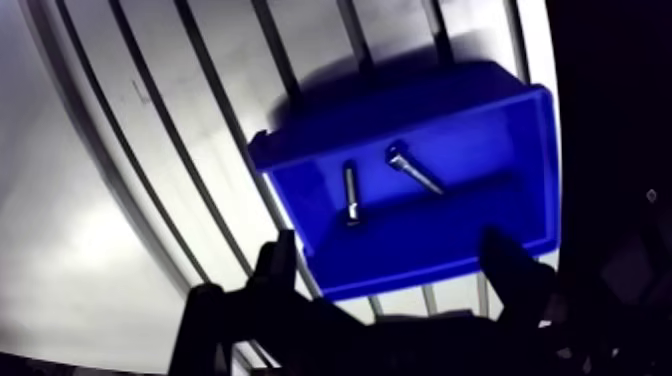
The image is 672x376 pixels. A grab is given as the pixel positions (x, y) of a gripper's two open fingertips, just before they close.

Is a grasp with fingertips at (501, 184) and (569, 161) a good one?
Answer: Yes

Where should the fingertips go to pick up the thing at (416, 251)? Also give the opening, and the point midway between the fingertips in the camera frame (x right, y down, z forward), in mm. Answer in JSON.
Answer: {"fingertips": [[494, 164], [573, 146]], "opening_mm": 54, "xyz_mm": [125, -22, 198]}

